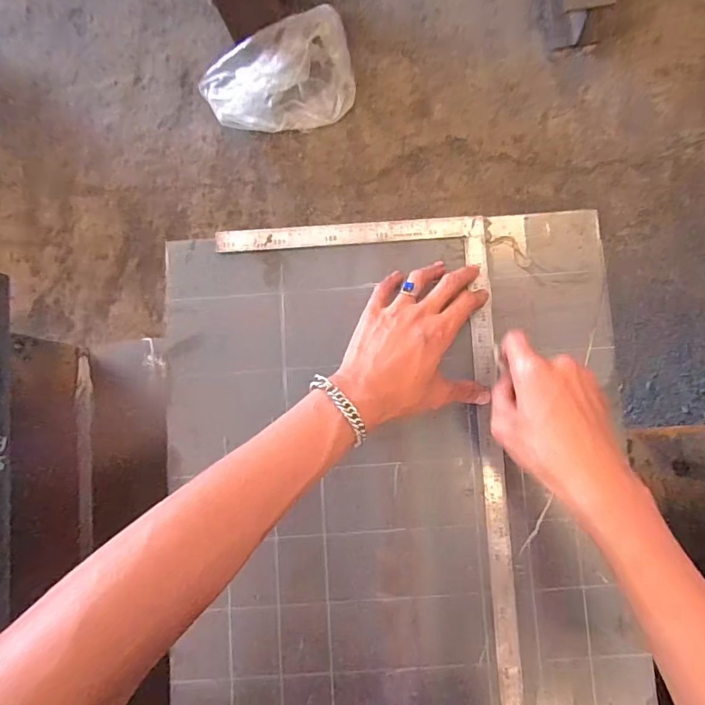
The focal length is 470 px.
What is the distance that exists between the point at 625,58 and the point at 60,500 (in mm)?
1663

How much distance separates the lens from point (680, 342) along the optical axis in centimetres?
112.4

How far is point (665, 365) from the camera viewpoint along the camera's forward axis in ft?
3.684

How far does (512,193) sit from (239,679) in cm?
121.7

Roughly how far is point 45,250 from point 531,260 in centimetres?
139.7

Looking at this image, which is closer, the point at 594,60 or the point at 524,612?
the point at 524,612

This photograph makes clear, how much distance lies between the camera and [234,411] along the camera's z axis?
0.459 meters

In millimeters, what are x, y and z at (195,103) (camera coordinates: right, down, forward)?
(-442, -710, 1412)

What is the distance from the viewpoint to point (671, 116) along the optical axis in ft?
4.026

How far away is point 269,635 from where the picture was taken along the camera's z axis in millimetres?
417

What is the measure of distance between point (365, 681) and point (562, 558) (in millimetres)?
207

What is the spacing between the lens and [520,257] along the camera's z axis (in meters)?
0.447

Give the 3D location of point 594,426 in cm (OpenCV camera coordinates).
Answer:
(16.0, 4.9, 29.6)

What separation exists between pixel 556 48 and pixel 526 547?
137.8cm

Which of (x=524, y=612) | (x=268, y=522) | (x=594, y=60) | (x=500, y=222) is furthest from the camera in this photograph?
(x=594, y=60)

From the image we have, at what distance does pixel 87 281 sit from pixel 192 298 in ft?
3.606

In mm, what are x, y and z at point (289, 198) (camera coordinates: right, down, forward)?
(-170, -422, 1333)

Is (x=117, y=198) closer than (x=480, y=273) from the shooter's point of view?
No

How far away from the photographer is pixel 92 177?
1410 millimetres

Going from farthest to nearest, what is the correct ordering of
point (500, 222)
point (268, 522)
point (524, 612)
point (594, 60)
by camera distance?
1. point (594, 60)
2. point (500, 222)
3. point (524, 612)
4. point (268, 522)

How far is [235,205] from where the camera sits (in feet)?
4.453

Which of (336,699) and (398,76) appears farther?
(398,76)

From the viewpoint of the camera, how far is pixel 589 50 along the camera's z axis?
1.251m
